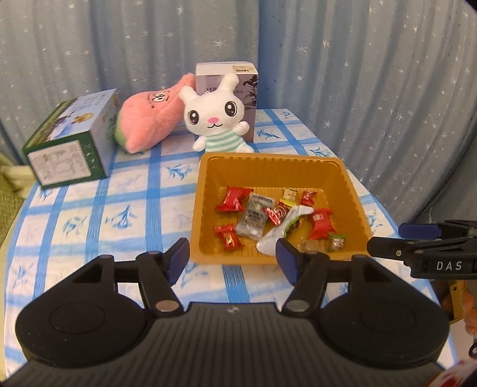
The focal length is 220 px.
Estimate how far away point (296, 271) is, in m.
0.095
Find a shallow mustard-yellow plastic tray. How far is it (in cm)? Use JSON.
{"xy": [269, 174], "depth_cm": 41.8}
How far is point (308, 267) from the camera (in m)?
0.085
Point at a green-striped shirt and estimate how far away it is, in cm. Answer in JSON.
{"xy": [226, 141], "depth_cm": 43.4}
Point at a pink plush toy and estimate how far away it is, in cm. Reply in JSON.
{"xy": [148, 116], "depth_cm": 45.6}
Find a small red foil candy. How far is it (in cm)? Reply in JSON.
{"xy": [322, 225], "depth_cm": 35.0}
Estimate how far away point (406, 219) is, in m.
1.056
